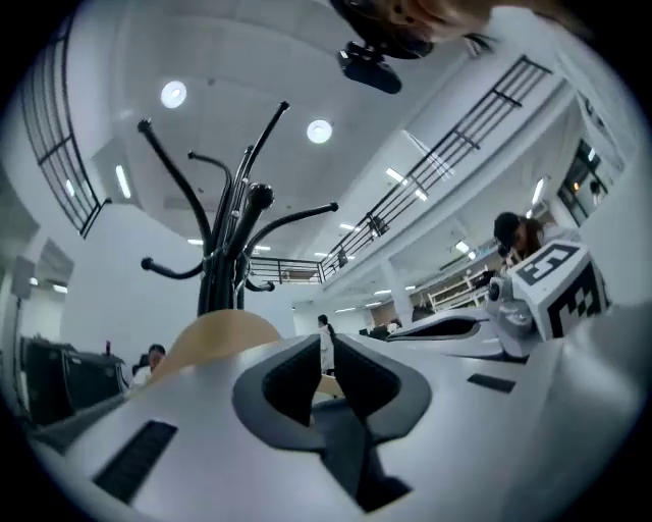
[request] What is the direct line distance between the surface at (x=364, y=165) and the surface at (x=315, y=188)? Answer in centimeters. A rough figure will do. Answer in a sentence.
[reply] The 3D distance between the surface at (x=364, y=165) and the surface at (x=315, y=188) comes to 173 centimetres.
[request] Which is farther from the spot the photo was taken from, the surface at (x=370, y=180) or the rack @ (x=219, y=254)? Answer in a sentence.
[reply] As for the surface at (x=370, y=180) and the rack @ (x=219, y=254), the farther away is the surface at (x=370, y=180).
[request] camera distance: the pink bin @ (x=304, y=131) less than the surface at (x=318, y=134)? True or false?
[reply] I can't find the pink bin in this picture.
